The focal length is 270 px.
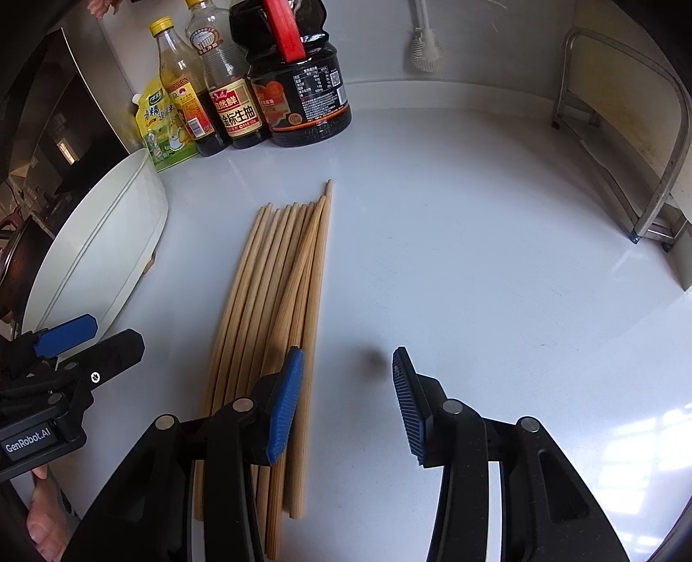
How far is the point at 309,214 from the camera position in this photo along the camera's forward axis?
0.192m

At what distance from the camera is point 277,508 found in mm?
98

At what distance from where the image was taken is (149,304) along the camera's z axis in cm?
18.9

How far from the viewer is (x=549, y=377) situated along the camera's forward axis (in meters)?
0.108

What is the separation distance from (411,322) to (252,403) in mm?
93

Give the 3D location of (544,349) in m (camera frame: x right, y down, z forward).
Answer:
(0.110, 0.031, 0.116)

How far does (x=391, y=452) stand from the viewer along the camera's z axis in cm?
10.9

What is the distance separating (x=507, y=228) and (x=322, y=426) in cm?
17.2

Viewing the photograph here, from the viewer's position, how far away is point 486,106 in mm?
250

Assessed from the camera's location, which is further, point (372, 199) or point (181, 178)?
point (181, 178)

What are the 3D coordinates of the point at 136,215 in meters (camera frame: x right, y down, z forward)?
(-0.194, -0.072, 0.179)

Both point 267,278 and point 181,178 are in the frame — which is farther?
point 181,178

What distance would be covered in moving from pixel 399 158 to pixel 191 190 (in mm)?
249

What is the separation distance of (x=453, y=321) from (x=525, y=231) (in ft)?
0.307

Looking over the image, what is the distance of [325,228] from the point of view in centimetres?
18.2

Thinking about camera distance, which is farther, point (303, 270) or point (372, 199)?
point (372, 199)

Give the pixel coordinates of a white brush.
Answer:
(426, 43)

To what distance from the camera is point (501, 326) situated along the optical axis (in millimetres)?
129
